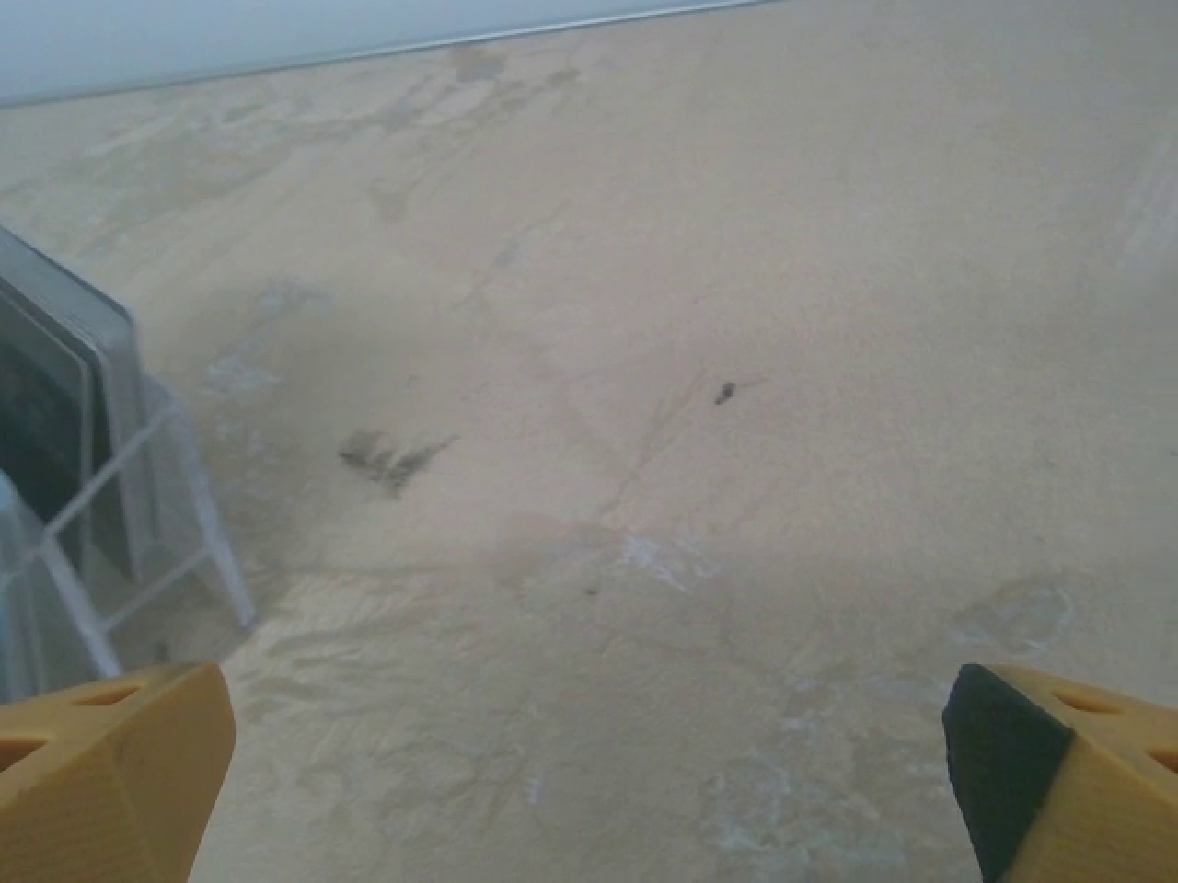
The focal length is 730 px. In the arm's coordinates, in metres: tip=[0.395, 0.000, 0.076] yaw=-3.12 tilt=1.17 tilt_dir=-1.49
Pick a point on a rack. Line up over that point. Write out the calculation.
Rack: at (155, 527)
Where the gripper would land: (635, 815)
Offset right in the image ≈ -0.097 m
Offset up in the image ≈ 0.049 m
Image right, in the arm's axes = (cos(yaw), sin(yaw)) = (cos(-3.12), sin(-3.12)) = (-1.000, -0.022)
Image up, in the arm's axes = (-sin(yaw), cos(yaw)) = (0.022, -1.000)
Move = offset right × image right + offset up × image up = -0.097 × (-1.000, -0.022) + 0.049 × (0.022, -1.000) = (0.098, -0.047) m
Target = tip + move = (0.395, 0.000) + (0.098, -0.047) = (0.493, -0.047) m
Length of the move = √(0.098² + (-0.047)²) = 0.109 m
Already lined up (within 0.02 m)? 0.109 ≥ 0.02, so no
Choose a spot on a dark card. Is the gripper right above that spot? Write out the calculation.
Dark card: at (35, 433)
Where the gripper would land: (635, 815)
Offset right in the image ≈ -0.119 m
Offset up in the image ≈ 0.062 m
Image right, in the arm's axes = (cos(yaw), sin(yaw)) = (cos(-3.12), sin(-3.12)) = (-1.000, -0.022)
Image up, in the arm's axes = (-sin(yaw), cos(yaw)) = (0.022, -1.000)
Move = offset right × image right + offset up × image up = -0.119 × (-1.000, -0.022) + 0.062 × (0.022, -1.000) = (0.120, -0.059) m
Target = tip + move = (0.395, 0.000) + (0.120, -0.059) = (0.515, -0.059) m
Length of the move = √(0.120² + (-0.059)²) = 0.134 m
Lined up (within 0.02 m)? 0.134 ≥ 0.02, so no
